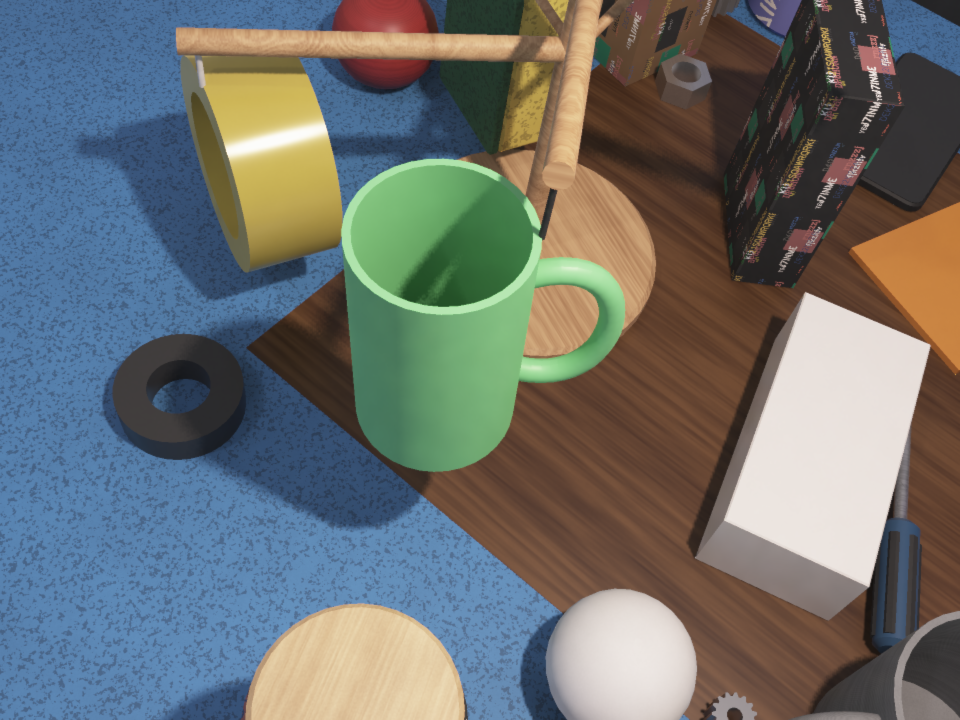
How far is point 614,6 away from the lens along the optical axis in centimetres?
49.2

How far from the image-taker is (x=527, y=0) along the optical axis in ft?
1.750

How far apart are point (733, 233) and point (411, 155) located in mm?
208

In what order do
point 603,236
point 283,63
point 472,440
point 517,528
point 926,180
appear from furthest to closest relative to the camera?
point 926,180 > point 603,236 > point 517,528 > point 283,63 > point 472,440

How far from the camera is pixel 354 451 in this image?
1.774ft

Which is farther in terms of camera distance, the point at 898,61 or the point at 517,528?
the point at 898,61

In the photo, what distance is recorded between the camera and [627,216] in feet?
2.073

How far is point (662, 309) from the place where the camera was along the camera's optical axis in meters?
0.614

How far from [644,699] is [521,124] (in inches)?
13.30

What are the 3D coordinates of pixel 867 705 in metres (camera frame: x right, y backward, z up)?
(0.161, -0.429, -0.143)

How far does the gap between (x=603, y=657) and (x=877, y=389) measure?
8.59 inches

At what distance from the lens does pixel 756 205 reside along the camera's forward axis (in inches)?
23.61

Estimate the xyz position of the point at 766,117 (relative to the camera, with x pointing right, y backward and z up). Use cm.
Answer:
(16.7, -60.1, 14.1)

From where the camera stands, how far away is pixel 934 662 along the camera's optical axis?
47.7 cm

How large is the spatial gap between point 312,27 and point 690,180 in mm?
279

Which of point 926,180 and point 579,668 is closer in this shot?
point 579,668

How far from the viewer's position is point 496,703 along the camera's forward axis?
0.479 m
